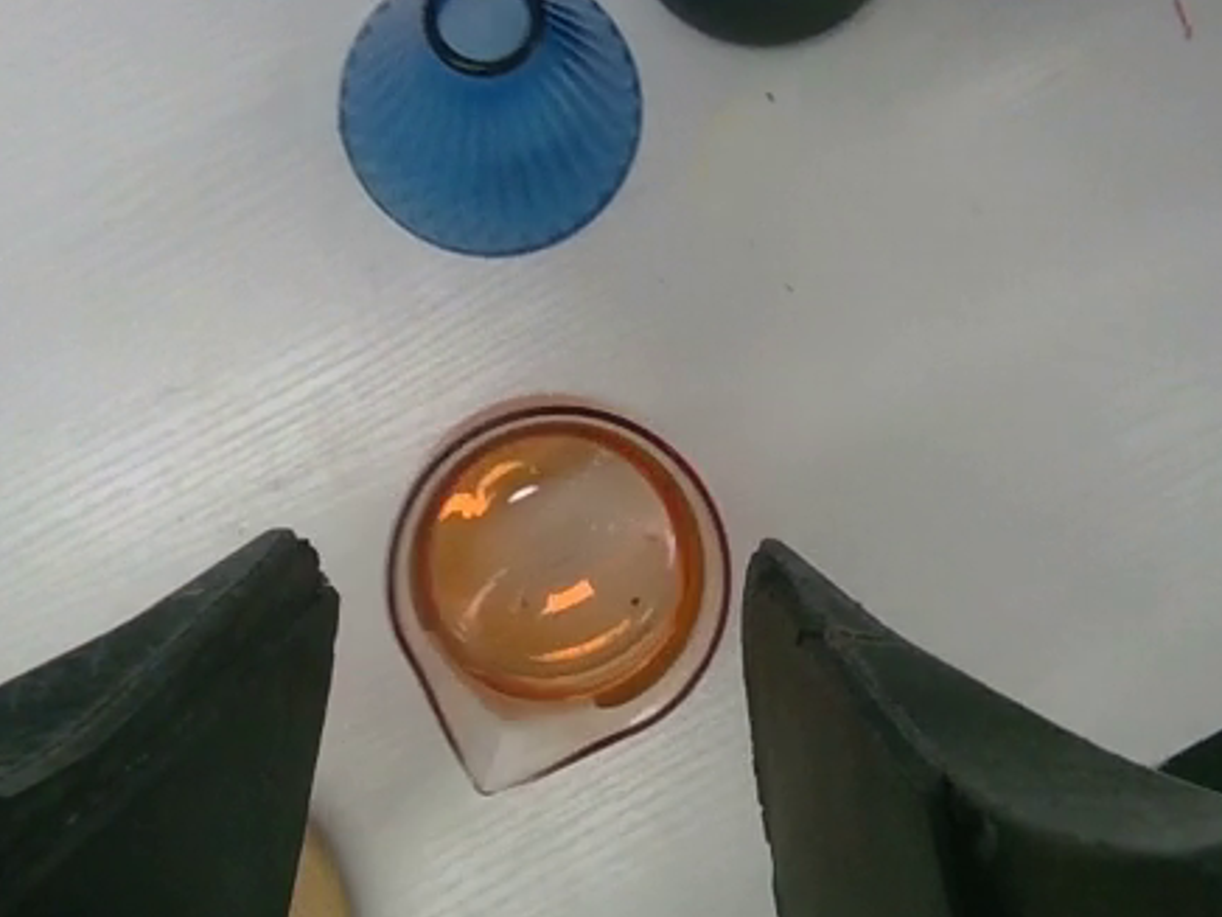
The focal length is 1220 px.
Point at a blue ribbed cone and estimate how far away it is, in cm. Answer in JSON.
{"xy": [480, 40], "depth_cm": 30.9}
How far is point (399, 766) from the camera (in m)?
0.377
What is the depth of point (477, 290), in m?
0.384
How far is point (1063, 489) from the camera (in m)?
0.389
